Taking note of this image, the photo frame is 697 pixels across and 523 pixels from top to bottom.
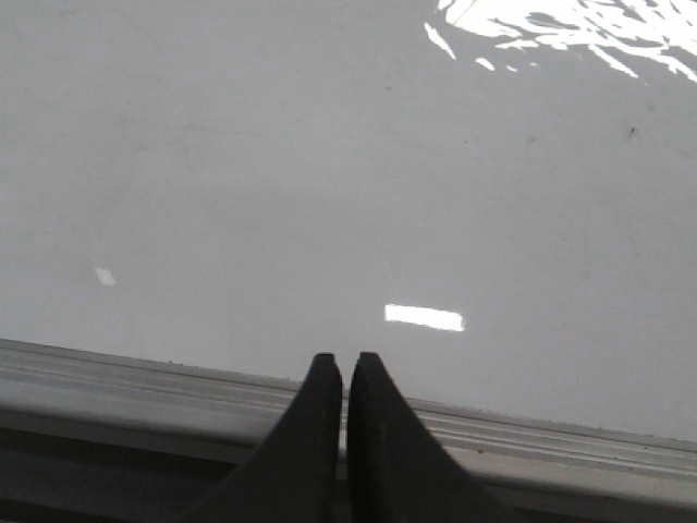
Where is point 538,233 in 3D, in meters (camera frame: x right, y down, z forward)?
(0.060, -0.002, 0.169)

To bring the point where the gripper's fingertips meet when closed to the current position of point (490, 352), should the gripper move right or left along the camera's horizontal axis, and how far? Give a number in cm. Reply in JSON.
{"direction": "right", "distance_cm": 4.4}

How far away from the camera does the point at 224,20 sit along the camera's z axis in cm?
17.5

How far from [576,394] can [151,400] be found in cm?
13.1

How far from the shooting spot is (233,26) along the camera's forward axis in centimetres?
17.5

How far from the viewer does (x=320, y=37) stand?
0.572 feet

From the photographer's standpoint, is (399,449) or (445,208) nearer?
(399,449)

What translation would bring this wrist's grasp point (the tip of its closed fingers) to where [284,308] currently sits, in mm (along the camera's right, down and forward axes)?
(-20, -11, 53)

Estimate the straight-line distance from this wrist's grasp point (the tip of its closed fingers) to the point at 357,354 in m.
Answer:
0.05

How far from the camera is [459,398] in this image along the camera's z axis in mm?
167

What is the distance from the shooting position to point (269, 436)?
0.266 feet

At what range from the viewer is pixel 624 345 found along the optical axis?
0.17 metres

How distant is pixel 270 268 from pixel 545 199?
0.09 m

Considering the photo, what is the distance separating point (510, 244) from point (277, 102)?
8.7cm

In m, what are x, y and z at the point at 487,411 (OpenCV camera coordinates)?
(0.043, 0.053, 0.167)

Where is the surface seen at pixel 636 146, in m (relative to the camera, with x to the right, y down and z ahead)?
(0.090, -0.029, 0.170)

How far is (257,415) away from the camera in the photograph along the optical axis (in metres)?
0.17

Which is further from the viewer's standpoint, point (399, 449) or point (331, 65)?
point (331, 65)

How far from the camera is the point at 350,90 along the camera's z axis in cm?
17.3

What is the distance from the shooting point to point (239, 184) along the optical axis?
0.563 feet

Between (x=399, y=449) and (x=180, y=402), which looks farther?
(x=180, y=402)

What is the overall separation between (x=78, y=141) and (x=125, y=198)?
0.02 meters

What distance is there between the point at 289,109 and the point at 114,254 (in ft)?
0.23

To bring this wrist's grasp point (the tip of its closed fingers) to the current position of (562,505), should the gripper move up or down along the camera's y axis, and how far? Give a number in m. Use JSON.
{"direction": "down", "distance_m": 0.047}

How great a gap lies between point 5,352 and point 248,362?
0.233 ft
